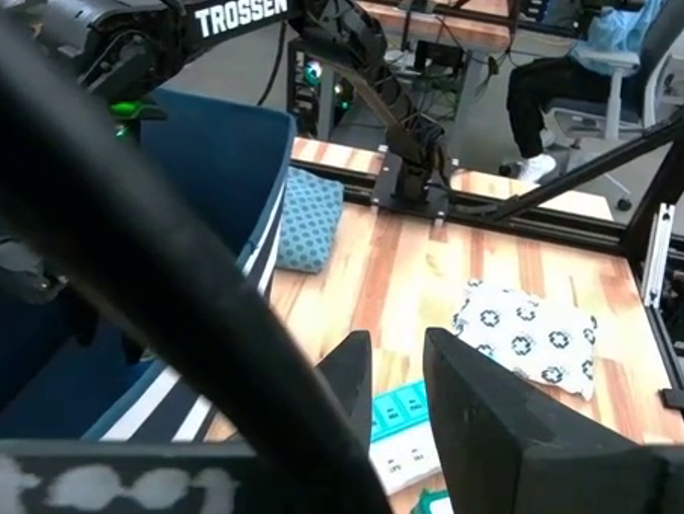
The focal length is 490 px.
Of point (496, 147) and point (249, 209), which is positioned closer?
point (249, 209)

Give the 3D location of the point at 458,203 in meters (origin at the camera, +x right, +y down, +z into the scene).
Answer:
(0.199, -0.091, 0.831)

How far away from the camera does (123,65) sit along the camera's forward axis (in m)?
0.323

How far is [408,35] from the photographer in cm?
194.5

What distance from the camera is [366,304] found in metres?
0.650

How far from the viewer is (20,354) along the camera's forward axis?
0.495m

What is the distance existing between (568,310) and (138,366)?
19.99 inches

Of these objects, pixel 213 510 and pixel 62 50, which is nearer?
pixel 213 510

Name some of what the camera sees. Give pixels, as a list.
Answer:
- black cable [144, 248]
- person [551, 89]

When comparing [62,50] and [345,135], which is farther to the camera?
[345,135]

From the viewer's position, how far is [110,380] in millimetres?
516

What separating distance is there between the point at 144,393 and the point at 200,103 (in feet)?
1.091

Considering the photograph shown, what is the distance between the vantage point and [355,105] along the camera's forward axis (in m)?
3.122

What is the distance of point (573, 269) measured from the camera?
2.456 ft

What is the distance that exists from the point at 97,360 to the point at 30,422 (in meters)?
0.085

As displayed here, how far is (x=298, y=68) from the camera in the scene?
2.961m

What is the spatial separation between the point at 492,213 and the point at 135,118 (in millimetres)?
593

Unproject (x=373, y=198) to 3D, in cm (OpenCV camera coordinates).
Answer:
(5.4, -9.6, 81.5)
